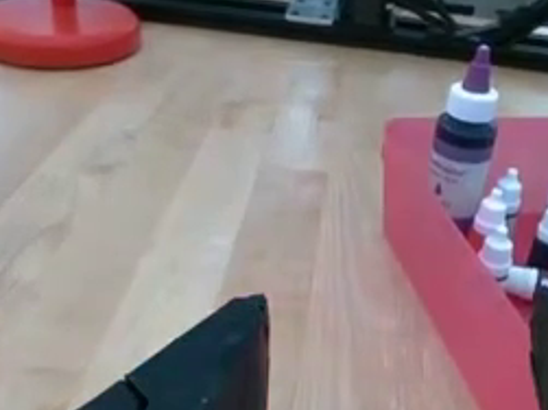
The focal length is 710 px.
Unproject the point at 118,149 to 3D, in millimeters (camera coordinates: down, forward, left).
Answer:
(-40, 512, 109)

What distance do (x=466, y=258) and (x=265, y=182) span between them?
19.9 centimetres

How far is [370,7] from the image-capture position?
2.404 feet

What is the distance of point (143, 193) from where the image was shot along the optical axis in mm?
466

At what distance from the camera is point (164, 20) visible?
758 mm

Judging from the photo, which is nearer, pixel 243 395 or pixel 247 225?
pixel 243 395

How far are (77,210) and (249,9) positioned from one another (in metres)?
0.406

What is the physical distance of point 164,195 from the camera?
1.525ft

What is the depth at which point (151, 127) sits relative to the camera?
54.3 centimetres

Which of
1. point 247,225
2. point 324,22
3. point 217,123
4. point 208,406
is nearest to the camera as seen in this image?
point 208,406

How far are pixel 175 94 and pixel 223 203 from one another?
174 mm

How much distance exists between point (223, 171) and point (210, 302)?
13.9 centimetres

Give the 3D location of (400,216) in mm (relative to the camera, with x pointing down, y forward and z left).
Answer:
(7, 401, -73)

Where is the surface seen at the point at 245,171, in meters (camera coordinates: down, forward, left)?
(-0.024, 0.497, 0.019)

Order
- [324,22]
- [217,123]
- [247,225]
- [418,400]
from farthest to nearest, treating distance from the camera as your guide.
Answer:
[324,22] → [217,123] → [247,225] → [418,400]

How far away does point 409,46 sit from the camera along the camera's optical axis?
2.408 ft

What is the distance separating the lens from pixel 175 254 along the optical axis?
413 mm

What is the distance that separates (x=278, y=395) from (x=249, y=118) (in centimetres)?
29.2

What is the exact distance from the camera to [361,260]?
0.416 meters

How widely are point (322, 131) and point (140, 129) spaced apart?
0.458ft

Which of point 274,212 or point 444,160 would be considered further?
point 274,212

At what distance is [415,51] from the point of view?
734mm

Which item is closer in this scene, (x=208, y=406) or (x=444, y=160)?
(x=208, y=406)
